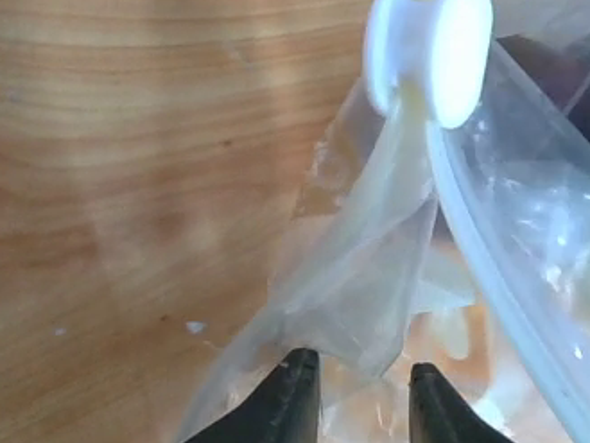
In this photo, of the spot at (65, 332) and the spot at (476, 341), the more distant one is the spot at (476, 341).
Of the spot at (470, 386) and the spot at (217, 95), the camera is closer to the spot at (217, 95).
In the depth comparison of the spot at (443, 104) and the spot at (585, 243), the closer one is the spot at (443, 104).
The spot at (295, 176) is at a depth of 15.8 centimetres.
The spot at (443, 104) lies at a distance from the spot at (295, 176) of about 3.9 centimetres.
